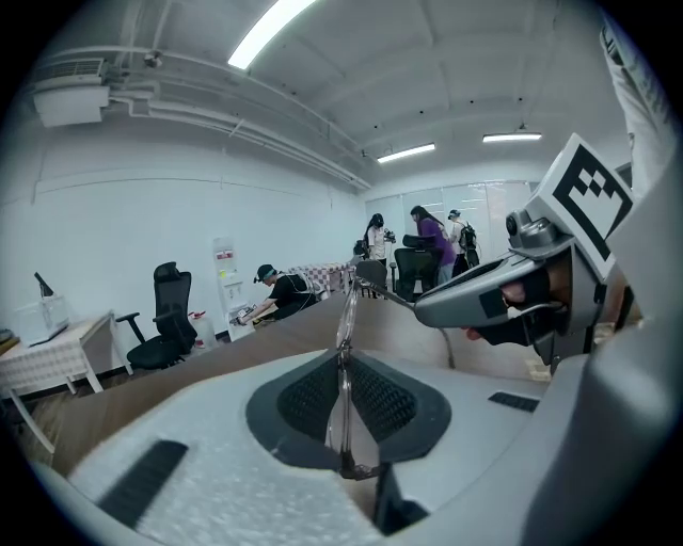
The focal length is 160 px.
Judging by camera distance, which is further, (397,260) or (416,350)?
(397,260)

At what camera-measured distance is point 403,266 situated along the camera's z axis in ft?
5.50

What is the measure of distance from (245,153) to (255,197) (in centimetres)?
77.0

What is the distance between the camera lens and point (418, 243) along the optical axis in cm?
146.1

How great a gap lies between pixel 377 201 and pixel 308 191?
2.07m

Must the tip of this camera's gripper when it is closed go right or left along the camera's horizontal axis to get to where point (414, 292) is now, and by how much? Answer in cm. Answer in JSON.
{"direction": "right", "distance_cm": 82.1}

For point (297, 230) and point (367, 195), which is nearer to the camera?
point (297, 230)

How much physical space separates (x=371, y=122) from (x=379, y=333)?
4019mm

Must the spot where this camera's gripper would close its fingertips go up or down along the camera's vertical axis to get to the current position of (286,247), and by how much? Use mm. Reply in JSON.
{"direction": "up", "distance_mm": 424}

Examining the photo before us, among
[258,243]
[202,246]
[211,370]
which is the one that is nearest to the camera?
[211,370]

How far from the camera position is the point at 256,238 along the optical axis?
2.21 metres

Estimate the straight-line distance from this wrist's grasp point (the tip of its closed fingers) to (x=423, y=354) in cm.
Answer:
36.2

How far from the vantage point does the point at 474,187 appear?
289.1 centimetres

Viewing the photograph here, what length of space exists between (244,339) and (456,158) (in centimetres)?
495.3

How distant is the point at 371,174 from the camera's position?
4185 millimetres

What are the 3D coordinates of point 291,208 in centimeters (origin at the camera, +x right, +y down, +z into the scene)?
(-88.9, -111.2, 274.9)

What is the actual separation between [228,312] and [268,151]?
2.63 meters

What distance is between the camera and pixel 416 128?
8.046 feet

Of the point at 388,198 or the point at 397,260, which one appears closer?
the point at 397,260

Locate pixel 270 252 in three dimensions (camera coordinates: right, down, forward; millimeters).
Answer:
(-1102, -275, 2395)

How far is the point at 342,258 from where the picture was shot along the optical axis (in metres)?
3.90

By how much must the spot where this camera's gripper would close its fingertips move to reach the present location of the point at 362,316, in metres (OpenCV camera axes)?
(0.078, 0.134, 0.521)

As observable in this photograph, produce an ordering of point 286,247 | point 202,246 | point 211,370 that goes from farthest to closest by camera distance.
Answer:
1. point 286,247
2. point 202,246
3. point 211,370

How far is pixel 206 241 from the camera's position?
5.407 feet

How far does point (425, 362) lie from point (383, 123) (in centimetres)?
417.0

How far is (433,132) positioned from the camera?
8.955 feet

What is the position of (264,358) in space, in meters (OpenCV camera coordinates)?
(-0.214, 0.250, 0.392)
